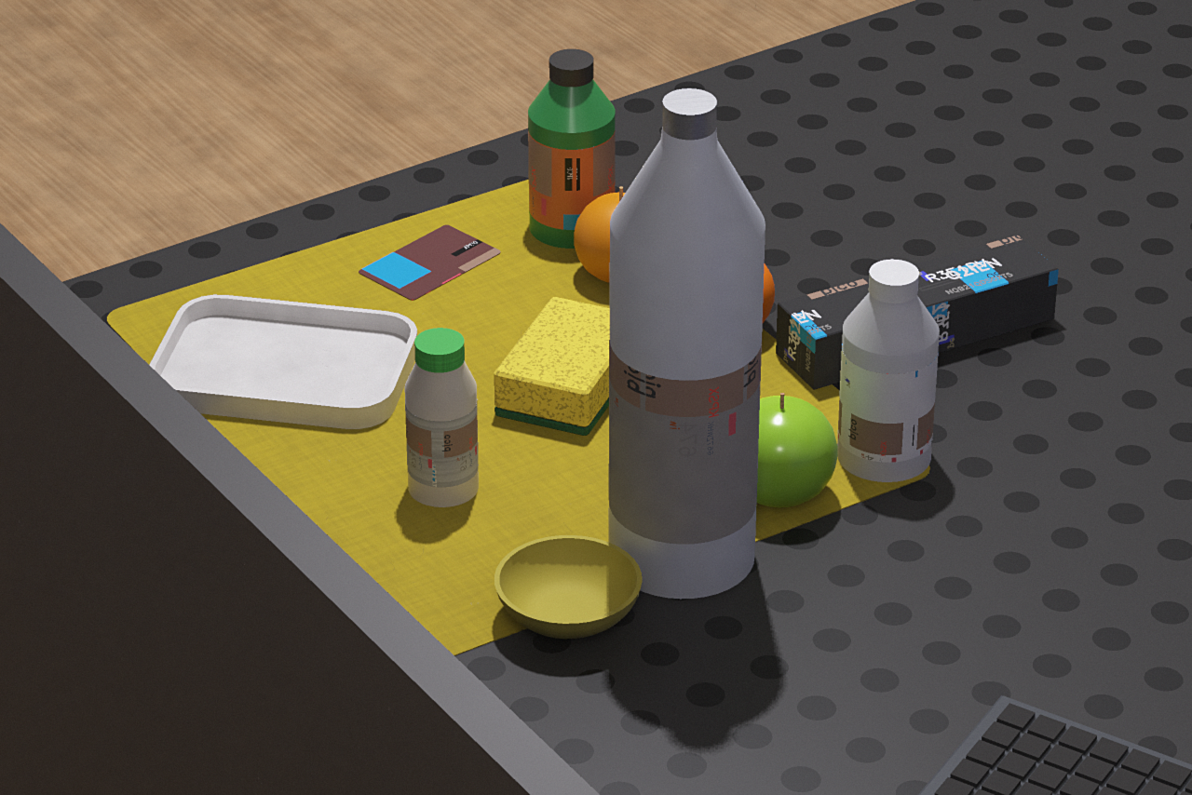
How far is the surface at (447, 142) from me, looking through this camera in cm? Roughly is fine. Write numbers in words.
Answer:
three hundred eighty-nine centimetres
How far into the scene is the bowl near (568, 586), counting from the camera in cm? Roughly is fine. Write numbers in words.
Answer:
two hundred eleven centimetres
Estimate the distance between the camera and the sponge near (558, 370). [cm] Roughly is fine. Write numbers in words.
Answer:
two hundred twenty-five centimetres
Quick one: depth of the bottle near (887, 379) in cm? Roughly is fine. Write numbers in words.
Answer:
two hundred seventeen centimetres
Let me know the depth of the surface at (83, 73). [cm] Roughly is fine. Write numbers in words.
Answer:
four hundred three centimetres
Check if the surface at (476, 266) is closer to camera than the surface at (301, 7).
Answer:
yes
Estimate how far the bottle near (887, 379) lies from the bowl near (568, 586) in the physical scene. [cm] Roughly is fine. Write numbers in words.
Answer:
twenty-four centimetres
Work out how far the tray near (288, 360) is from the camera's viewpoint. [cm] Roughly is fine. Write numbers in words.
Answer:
two hundred thirty-two centimetres
